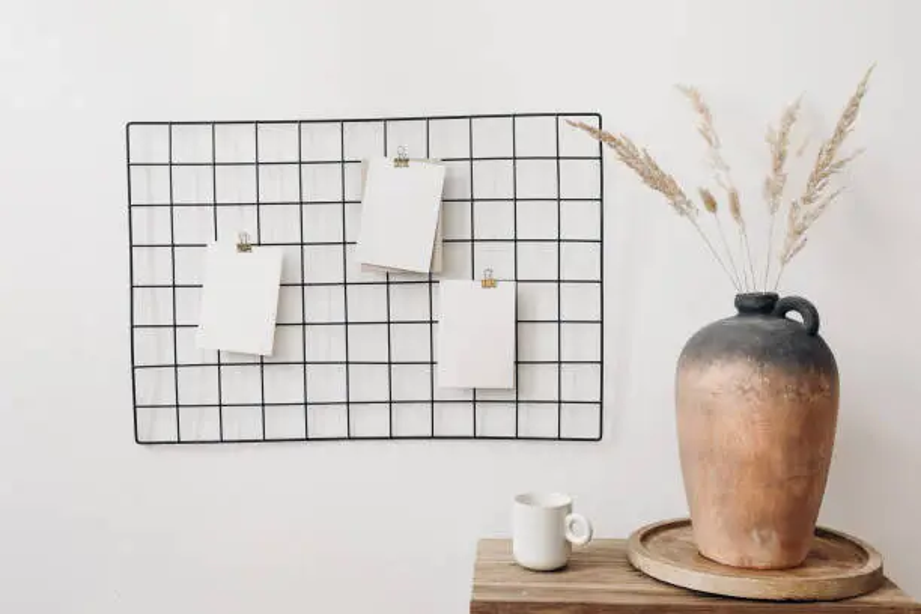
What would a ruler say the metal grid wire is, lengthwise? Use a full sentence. Judging from the image, the metal grid wire is about 0.63 m long.
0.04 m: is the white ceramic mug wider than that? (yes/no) yes
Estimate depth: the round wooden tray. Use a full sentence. The range from the camera to the round wooden tray is 1.62 m.
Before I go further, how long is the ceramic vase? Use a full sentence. Lengthwise, the ceramic vase comes in at around 0.31 m.
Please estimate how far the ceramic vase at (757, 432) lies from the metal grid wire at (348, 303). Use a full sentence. distance from the ceramic vase at (757, 432) to the metal grid wire at (348, 303) is roughly 0.59 m
